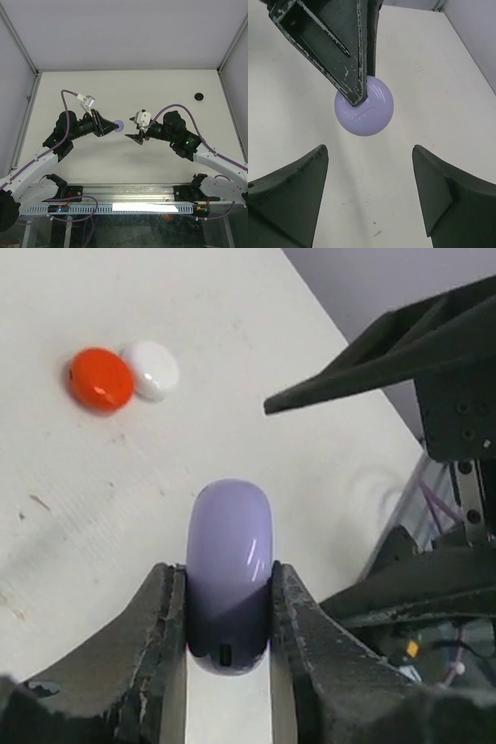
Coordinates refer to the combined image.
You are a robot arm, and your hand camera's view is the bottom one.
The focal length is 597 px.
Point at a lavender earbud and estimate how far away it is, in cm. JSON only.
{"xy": [231, 568], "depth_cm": 13.1}
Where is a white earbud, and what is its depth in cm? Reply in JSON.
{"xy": [150, 370], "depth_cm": 45.5}
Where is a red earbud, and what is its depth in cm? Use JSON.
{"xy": [101, 379], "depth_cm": 41.7}
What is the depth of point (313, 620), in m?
0.103
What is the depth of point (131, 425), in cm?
44.6
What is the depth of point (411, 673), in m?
0.564
